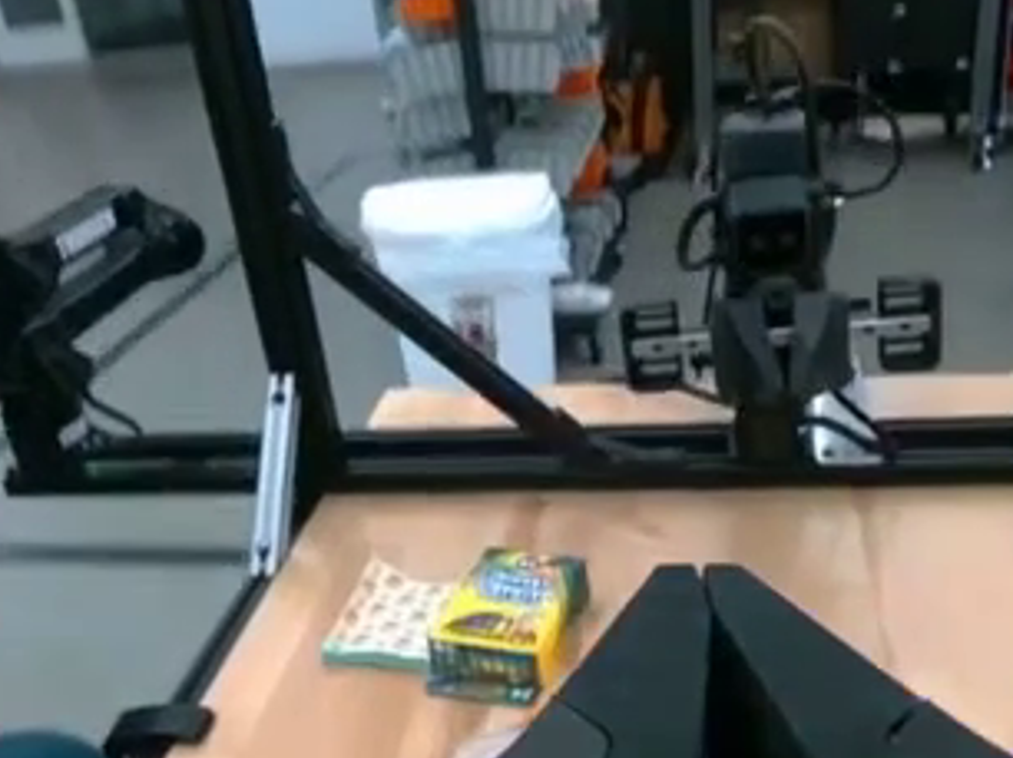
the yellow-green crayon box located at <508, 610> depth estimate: 26 inches
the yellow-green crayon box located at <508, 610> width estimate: 3 inches
